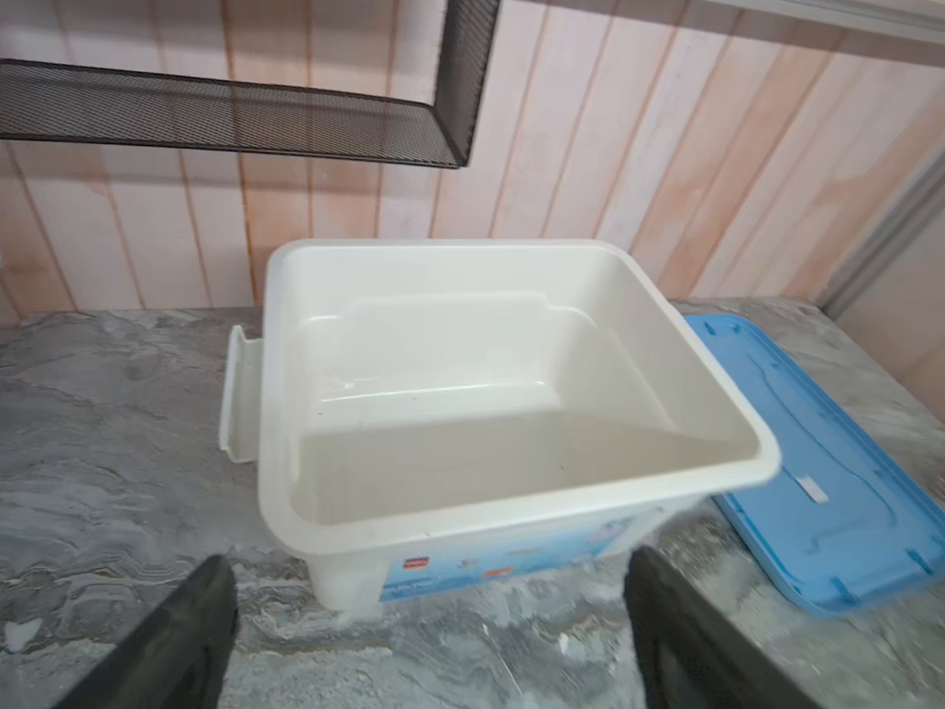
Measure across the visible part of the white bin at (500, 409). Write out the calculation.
Actual size ≈ 34.7 cm
Edge pixels: (223, 446), (703, 346)
Size in pixels = √((703 − 223)² + (446 − 346)²) = 490 px
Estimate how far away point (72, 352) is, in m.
0.476
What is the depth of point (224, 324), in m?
0.531
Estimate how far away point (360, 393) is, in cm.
48.0
